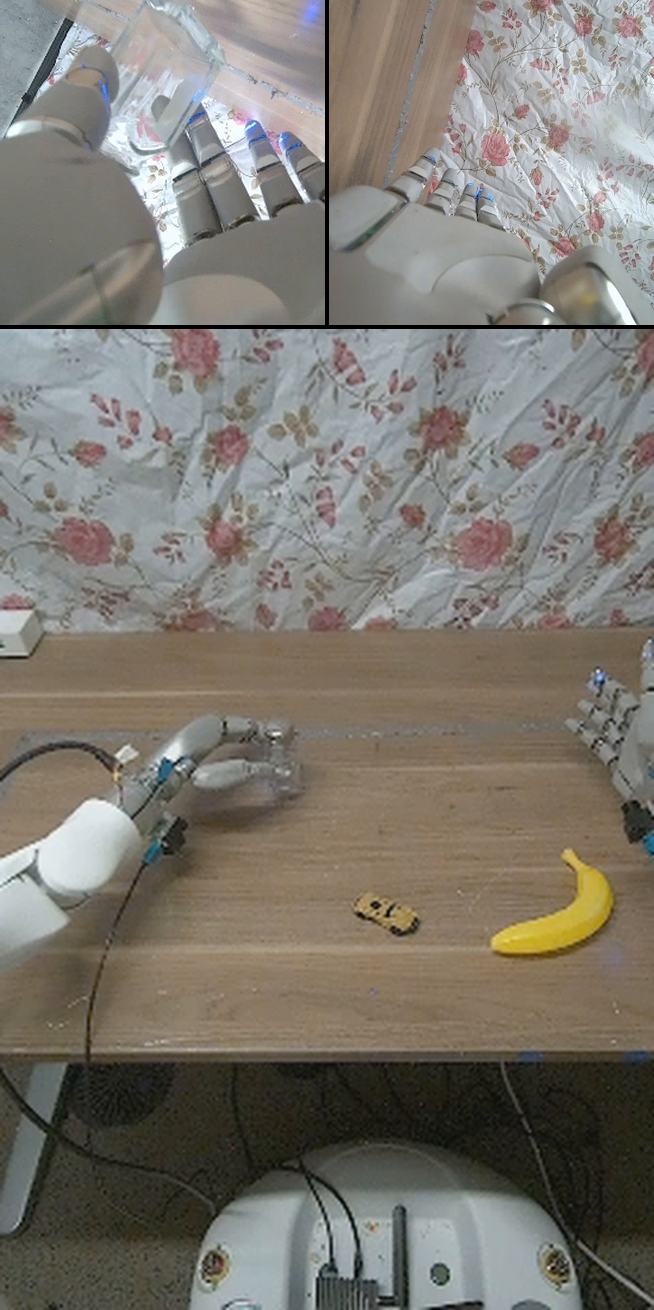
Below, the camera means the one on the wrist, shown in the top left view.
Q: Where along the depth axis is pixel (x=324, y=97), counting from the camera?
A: 16.5 cm
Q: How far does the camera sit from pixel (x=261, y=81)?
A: 22.6 cm
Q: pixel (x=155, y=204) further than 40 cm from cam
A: yes
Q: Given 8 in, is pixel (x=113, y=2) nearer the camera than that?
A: no
